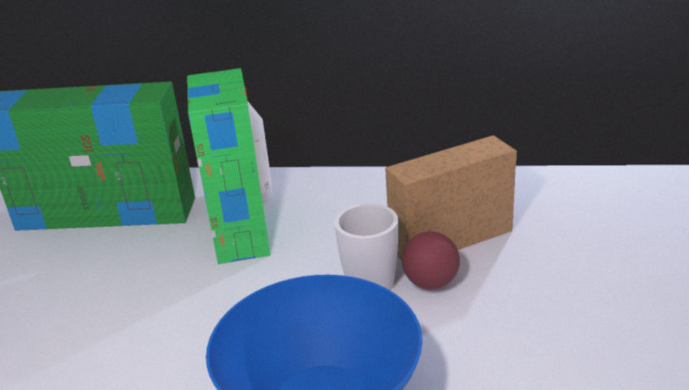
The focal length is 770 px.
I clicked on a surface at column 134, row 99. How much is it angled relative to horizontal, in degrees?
1
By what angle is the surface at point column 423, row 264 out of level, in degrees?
63
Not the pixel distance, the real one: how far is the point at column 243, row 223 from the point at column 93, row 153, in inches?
7.8
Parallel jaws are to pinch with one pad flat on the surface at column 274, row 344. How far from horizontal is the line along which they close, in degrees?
38
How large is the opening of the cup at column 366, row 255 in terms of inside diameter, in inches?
2.1
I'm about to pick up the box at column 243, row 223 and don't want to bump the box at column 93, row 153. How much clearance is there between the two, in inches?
1.3
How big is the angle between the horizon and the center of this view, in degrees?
31
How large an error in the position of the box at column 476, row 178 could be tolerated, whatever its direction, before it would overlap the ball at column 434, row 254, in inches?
0.2
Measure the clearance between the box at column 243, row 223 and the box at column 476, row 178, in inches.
5.1
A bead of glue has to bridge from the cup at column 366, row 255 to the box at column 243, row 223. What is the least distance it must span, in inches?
3.6
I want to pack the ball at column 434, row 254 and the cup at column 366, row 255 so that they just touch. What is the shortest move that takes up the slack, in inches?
0.2
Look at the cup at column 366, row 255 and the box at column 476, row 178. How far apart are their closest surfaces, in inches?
0.6
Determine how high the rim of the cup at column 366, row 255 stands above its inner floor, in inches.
3.0
